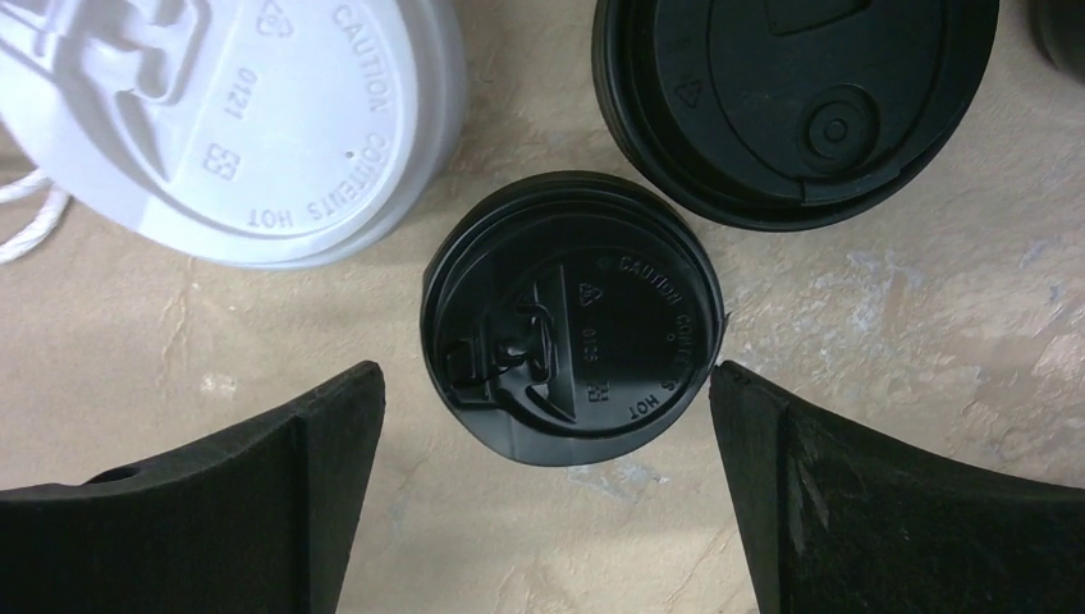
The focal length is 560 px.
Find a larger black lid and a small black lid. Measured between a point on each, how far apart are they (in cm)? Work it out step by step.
Larger black lid: pixel (793, 104), depth ≈ 11.8 cm
Small black lid: pixel (573, 335), depth ≈ 15.8 cm
Gap in the image plane ≈ 6.8 cm
Depth gap = 15.8 − 11.8 = 4.0 cm
Distance = √(gap in the image plane² + depth gap²) = √(6.8² + 4.0²) = 7.9 cm
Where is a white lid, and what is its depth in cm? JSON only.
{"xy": [245, 128], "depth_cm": 11.3}
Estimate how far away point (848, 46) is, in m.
0.12
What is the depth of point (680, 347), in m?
0.16
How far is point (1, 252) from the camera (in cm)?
16.1
